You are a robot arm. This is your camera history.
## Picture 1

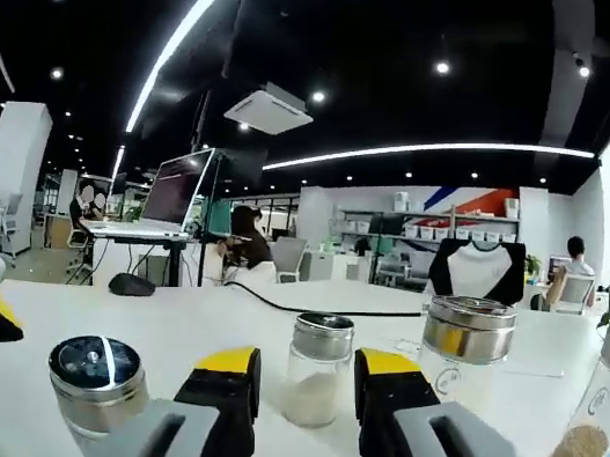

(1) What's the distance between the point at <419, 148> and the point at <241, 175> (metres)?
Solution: 2.77
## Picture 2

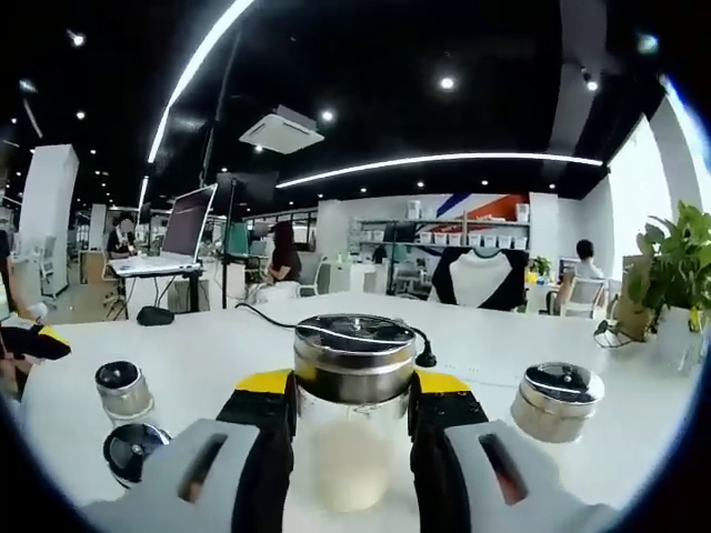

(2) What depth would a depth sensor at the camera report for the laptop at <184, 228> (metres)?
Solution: 0.61
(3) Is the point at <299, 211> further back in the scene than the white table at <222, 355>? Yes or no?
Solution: Yes
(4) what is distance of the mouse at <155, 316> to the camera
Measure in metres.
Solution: 0.36
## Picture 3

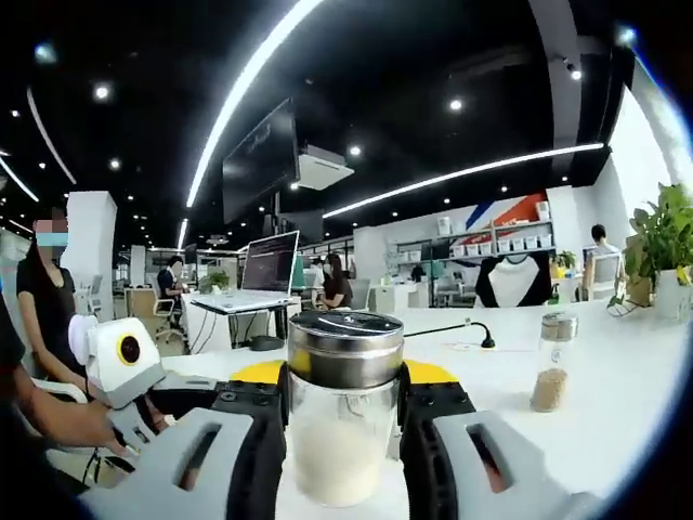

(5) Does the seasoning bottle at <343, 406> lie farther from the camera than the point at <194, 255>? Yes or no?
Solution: No
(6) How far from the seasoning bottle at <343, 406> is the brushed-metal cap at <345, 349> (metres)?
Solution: 0.03
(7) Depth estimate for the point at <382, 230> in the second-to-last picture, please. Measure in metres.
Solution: 5.34
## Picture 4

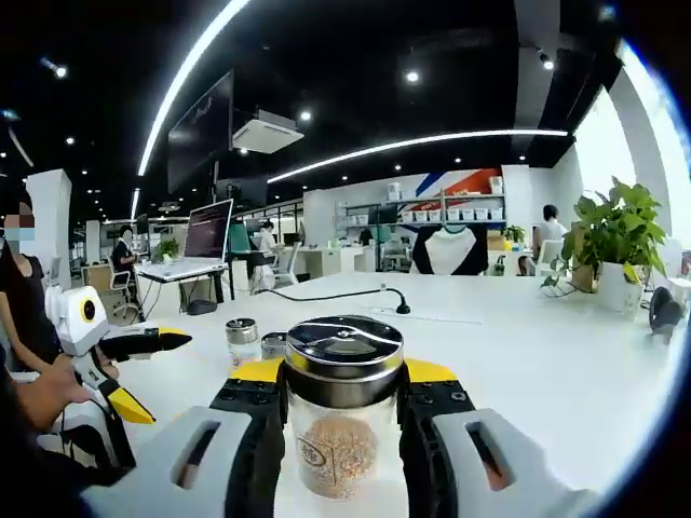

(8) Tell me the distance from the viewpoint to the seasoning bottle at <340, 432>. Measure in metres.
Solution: 0.08
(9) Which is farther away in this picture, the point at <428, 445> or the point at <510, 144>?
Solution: point at <510, 144>
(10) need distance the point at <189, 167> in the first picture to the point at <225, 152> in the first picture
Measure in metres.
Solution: 1.31
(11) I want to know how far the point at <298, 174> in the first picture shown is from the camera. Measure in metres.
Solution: 5.77
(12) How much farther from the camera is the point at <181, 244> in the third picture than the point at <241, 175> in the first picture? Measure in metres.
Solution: 3.97
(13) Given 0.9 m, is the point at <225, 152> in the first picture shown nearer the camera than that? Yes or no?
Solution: No
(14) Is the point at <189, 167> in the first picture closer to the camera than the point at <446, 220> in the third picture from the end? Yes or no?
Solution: Yes
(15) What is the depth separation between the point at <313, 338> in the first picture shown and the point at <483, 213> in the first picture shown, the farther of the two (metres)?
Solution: 3.61
